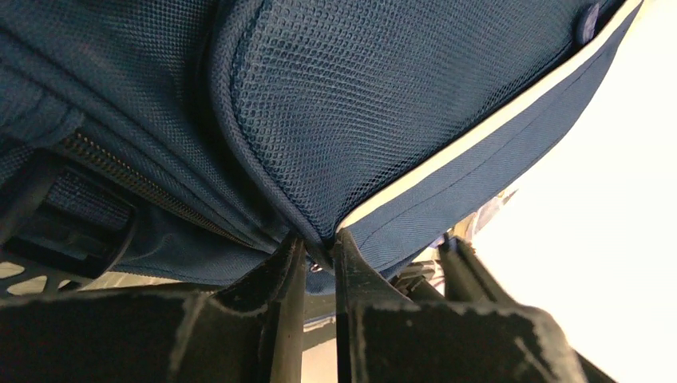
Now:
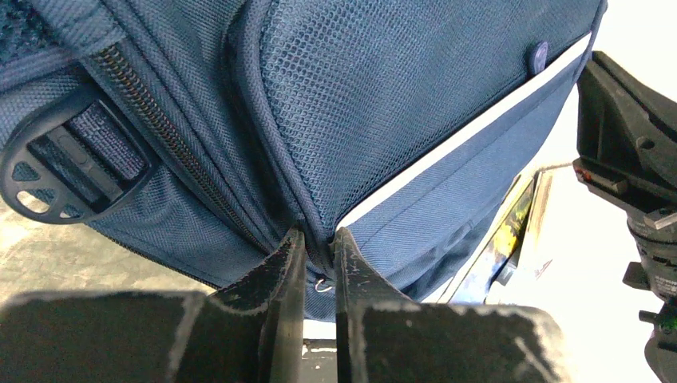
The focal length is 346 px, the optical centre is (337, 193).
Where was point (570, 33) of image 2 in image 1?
out of view
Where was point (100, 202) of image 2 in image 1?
moved
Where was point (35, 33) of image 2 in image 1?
out of view
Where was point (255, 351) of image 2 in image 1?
on the gripper
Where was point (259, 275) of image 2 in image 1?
on the gripper
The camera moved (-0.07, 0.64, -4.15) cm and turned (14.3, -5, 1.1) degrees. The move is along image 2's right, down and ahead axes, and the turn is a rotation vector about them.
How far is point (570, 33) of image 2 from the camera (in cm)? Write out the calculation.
In image 1: out of view, so can't triangulate
Depth by eye ≈ 19.8 cm
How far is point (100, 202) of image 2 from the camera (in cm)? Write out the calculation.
In image 1: it moved, so can't triangulate
Depth by eye ≈ 10.9 cm
